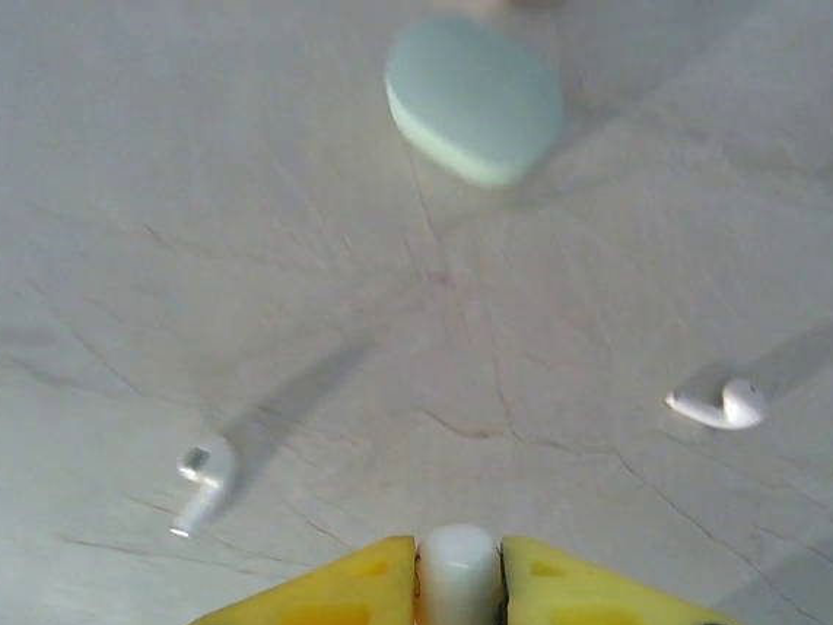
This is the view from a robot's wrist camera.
Prompt: How far should the jaws open to grab the pale green case? Tell me briefly.
Response: 5.9 centimetres

Prompt: What distance separates the white earbud from the camera? Tell me briefly.
Response: Depth: 18.1 centimetres.

Prompt: What's the as-the-crow-flies distance from the white earbud near (209, 465) to the pale green case near (474, 100)? Tell me briefly.
Response: Approximately 14.2 centimetres.

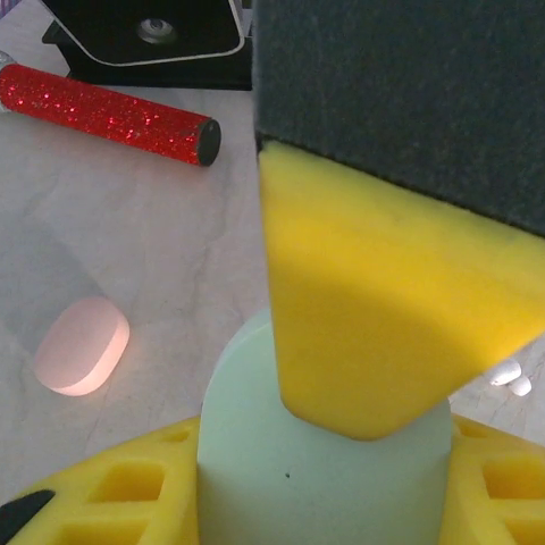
Prompt: How far should the jaws open to grab the pink case near (80, 346)? Tell me briefly.
Response: 4.5 centimetres

Prompt: What distance separates the table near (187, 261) from the camera? Tell me briefly.
Response: Depth: 31.7 centimetres.

Prompt: What's the as-the-crow-flies distance from the pale green case near (244, 443) to the pink case near (80, 346)? Tell me briefly.
Response: Approximately 23.6 centimetres.

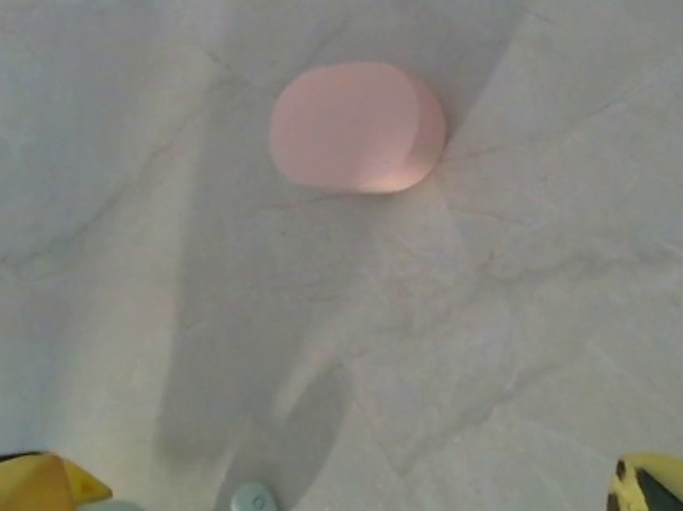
Prompt: What distance separates the pink case from the camera? Tell me briefly.
Response: Depth: 21.5 centimetres.

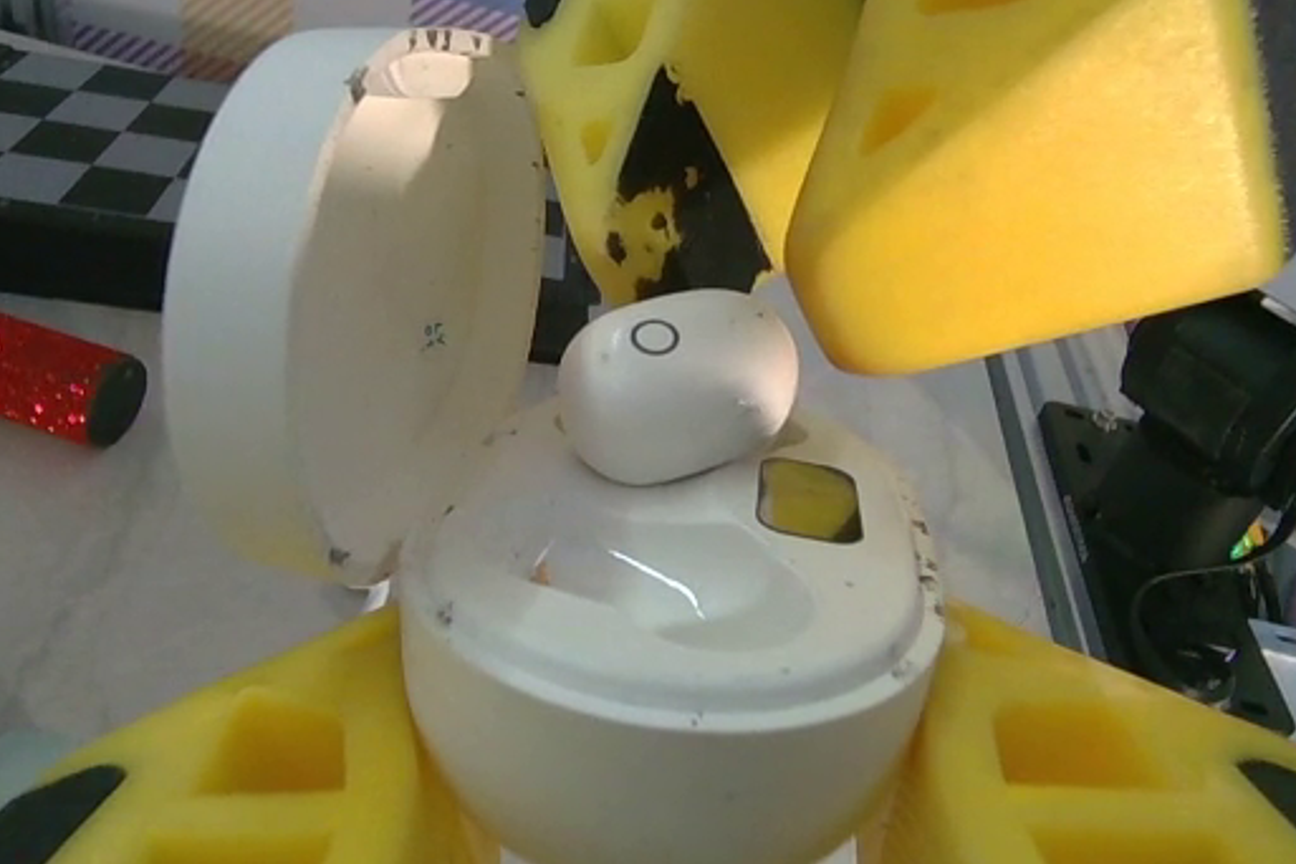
Prompt: What distance separates the open charging case from the camera? Tell me briefly.
Response: Depth: 7.2 centimetres.

